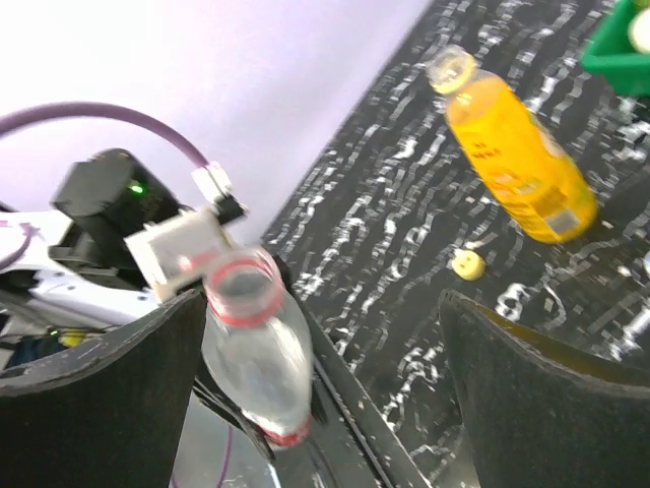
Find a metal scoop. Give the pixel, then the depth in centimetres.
The camera can't see the metal scoop from here.

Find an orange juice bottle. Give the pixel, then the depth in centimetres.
(513, 153), 29.9cm

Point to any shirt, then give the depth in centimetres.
This photo doesn't show any shirt.

